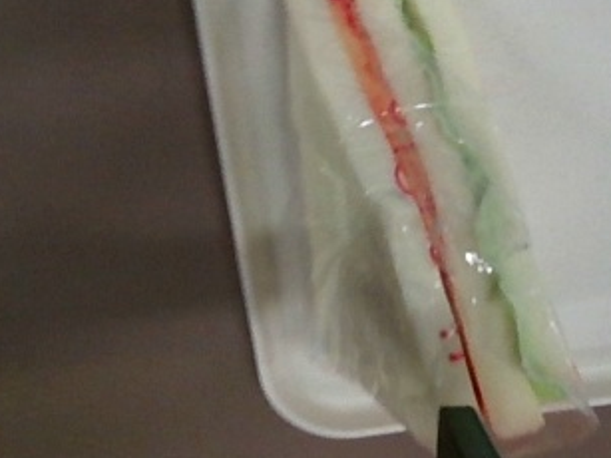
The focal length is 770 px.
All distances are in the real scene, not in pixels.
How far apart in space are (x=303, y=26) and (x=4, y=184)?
0.124 m

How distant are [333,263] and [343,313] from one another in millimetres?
18

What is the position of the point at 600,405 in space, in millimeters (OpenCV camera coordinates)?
(121, 72, 321)

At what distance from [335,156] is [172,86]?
0.221 ft

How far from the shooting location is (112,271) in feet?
0.976

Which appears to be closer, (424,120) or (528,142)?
(424,120)

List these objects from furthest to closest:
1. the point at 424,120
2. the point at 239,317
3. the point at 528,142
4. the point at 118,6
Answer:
the point at 239,317, the point at 528,142, the point at 118,6, the point at 424,120

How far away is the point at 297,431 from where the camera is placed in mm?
330

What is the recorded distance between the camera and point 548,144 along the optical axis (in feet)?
0.912

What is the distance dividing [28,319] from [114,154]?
0.077 metres

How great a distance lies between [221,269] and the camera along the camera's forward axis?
0.298 metres

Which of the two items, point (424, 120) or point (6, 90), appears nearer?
point (424, 120)

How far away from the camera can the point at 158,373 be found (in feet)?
1.039

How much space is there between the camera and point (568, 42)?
26.2cm

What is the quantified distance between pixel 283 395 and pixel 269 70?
5.10 inches

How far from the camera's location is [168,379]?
1.044 ft

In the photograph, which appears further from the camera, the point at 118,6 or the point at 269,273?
the point at 269,273

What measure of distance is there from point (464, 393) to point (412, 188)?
5.9cm

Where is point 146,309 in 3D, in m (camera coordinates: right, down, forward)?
(-0.061, 0.030, 0.304)

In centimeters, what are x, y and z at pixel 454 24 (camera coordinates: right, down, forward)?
(5.0, -6.8, 25.2)

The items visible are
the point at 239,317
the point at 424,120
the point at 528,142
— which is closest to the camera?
the point at 424,120

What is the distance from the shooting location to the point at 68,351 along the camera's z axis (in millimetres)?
312

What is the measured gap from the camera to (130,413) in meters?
0.324
